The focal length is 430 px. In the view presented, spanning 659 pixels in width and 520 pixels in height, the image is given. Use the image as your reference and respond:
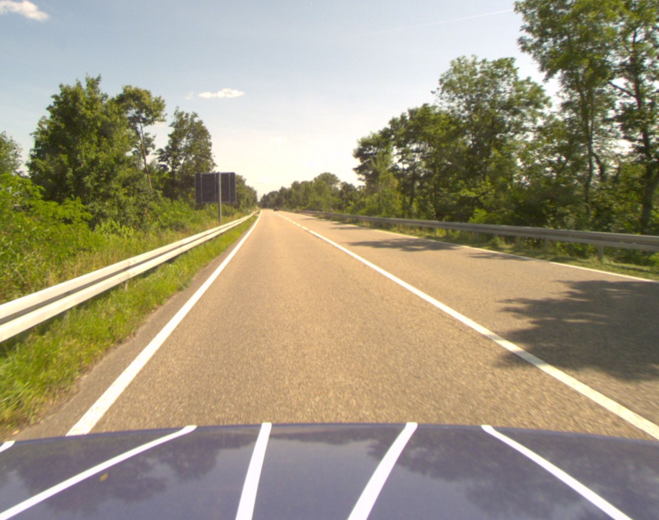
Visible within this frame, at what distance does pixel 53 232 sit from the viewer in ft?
32.8

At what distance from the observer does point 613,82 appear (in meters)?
20.9

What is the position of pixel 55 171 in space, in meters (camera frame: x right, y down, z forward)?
(-17.34, -5.51, 24.47)

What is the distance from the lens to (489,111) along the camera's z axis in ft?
97.1

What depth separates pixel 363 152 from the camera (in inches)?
2157

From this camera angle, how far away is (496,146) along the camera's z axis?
104 feet

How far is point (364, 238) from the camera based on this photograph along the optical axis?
21249mm

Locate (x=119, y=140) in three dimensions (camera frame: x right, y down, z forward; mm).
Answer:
(-14848, -8306, 27674)

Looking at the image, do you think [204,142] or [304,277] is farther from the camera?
[204,142]

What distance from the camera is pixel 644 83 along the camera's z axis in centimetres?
1921

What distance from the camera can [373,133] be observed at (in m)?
54.4

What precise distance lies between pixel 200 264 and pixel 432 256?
7.21 meters

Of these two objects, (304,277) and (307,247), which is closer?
(304,277)

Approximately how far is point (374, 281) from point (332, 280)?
914 mm

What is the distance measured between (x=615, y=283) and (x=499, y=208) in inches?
519

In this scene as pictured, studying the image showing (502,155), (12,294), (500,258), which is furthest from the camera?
(502,155)

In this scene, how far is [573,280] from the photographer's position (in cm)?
993

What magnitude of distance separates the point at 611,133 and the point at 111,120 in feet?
92.6

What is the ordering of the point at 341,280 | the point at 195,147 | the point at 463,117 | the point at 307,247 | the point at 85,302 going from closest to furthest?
1. the point at 85,302
2. the point at 341,280
3. the point at 307,247
4. the point at 463,117
5. the point at 195,147

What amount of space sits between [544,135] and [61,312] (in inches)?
1188

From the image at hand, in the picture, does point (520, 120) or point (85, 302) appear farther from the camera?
point (520, 120)

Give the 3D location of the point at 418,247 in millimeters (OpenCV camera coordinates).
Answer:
(3218, -553, 16953)

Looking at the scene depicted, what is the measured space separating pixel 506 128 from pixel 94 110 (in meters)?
25.7
